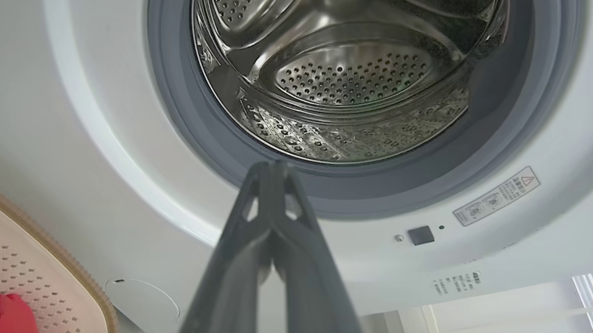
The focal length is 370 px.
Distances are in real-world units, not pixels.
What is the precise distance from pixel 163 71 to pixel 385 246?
30.0 centimetres

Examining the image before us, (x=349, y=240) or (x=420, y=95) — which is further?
(x=420, y=95)

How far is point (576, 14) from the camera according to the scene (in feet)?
0.876

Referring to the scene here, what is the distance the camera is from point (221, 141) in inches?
15.08

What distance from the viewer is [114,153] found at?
38.0 centimetres

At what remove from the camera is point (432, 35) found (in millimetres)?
662

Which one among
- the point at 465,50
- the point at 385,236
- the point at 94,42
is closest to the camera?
the point at 94,42

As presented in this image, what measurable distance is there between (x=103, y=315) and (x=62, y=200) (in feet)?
0.463

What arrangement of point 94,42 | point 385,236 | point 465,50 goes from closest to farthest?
point 94,42 → point 385,236 → point 465,50

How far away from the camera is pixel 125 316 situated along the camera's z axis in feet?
1.910

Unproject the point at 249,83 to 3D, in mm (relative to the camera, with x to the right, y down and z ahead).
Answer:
(-98, -169, 744)

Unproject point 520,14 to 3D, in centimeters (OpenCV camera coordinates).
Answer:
(17.3, -11.8, 28.7)

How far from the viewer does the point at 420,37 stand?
0.670 metres

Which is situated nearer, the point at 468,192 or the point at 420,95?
the point at 468,192

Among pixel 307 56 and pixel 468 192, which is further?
pixel 307 56

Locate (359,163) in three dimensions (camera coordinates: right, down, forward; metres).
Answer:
(0.074, -0.003, 0.446)

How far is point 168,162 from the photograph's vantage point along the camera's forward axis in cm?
39.6

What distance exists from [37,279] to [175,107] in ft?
0.833

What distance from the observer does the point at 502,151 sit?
1.120 ft

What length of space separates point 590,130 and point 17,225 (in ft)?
1.767

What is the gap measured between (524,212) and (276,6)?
20.24 inches

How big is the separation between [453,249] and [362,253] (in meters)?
0.098

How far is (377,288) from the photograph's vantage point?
441mm
